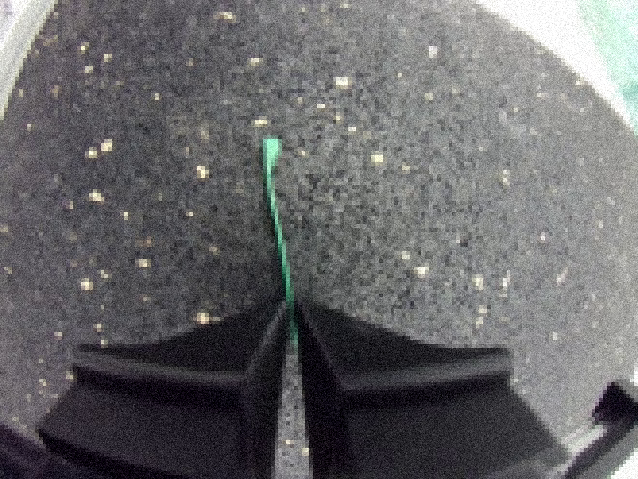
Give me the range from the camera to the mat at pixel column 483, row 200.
0.126 m.

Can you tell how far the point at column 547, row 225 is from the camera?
0.132 m.

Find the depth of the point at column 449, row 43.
0.122 m.

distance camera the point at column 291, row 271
0.115 m.

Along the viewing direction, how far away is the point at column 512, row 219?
0.128 m.

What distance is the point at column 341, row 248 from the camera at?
0.117 m.

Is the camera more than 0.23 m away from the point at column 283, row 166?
No.

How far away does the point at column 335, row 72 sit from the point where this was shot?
0.115 m.

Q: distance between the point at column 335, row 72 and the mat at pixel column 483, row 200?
0.088 m.

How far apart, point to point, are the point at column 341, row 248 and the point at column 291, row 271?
0.022 m.

